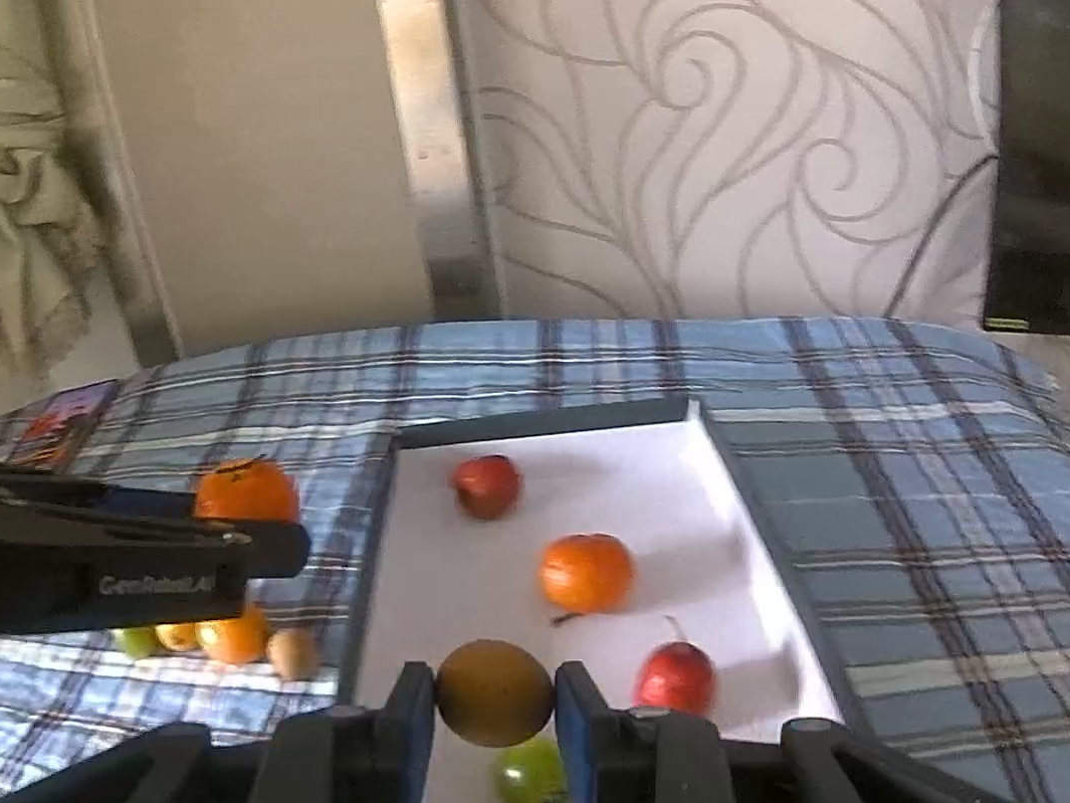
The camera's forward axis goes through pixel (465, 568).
Where is the brown kiwi located with respect to the camera? Answer as x, y, z in mm, with axes x forward, y left, z up. (134, -1, -36)
I need the 3D location of the red apple in the camera's coordinate frame (x forward, y left, z up). What is it in mm? (383, -1, 6)
What would the coordinates of the red pear be in the camera's reference frame (x forward, y left, z up), in mm? (254, -66, -64)
